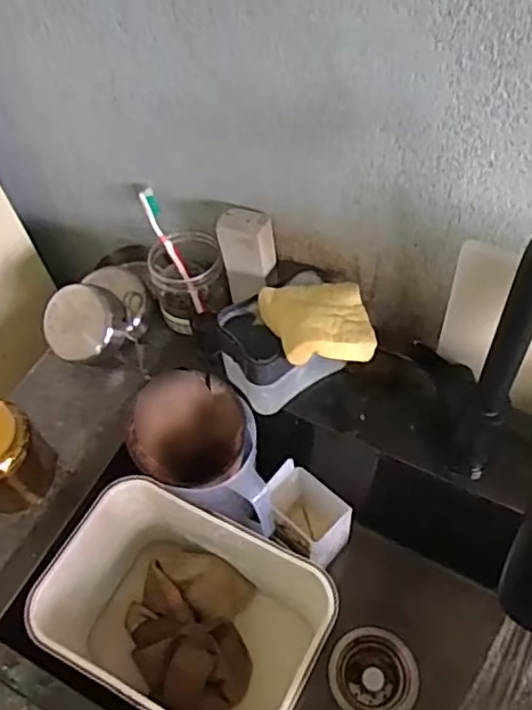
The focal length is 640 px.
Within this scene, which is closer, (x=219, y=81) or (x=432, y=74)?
(x=432, y=74)

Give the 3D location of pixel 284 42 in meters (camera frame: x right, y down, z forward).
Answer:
(0.015, -0.253, 0.521)

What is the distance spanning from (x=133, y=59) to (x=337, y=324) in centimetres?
32.7

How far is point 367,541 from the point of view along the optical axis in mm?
901

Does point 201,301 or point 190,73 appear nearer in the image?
point 190,73

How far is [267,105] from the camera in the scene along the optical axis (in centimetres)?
58.2

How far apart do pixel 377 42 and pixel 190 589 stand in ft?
2.102

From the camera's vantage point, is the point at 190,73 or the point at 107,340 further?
the point at 107,340

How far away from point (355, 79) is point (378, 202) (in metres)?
0.122

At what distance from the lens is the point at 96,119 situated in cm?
72.1

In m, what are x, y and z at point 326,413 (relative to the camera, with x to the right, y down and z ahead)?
(0.070, 0.067, 0.745)

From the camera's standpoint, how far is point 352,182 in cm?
60.1

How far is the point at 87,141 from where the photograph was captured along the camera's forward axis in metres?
0.766

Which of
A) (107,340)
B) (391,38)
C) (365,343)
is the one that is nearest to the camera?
(391,38)

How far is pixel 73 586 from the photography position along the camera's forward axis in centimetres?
71.2

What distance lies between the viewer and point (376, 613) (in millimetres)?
887

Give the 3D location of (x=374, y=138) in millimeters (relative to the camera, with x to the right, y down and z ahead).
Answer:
(93, -186, 553)

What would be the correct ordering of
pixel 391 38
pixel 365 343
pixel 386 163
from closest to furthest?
pixel 391 38, pixel 386 163, pixel 365 343

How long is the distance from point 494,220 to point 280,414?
342 mm

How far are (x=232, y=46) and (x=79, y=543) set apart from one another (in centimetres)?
51.9

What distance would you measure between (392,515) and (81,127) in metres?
0.646

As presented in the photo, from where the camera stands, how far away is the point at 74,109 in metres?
0.732

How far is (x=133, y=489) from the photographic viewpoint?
2.432 ft
